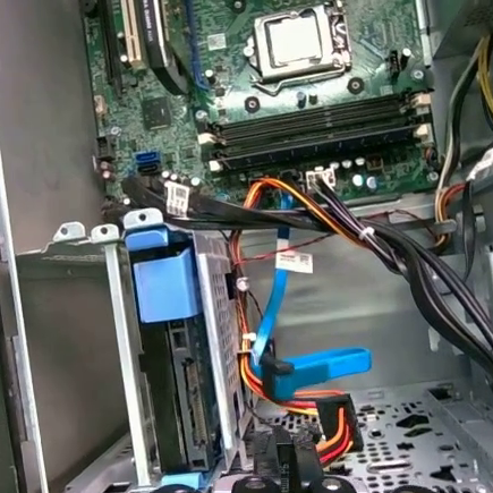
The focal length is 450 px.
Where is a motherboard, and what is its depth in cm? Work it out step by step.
Location: (221, 93)
Opposite edges: (94, 101), (430, 101)
Size in the image = 430 − 94 = 336 px
Physical size ≈ 24.0 cm
Distance = focal length × physical size ÷ size in the image = 450 × 24.0 ÷ 336 = 32.1 cm
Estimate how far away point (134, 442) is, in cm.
19.7
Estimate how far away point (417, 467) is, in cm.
22.1
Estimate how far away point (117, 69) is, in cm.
33.5
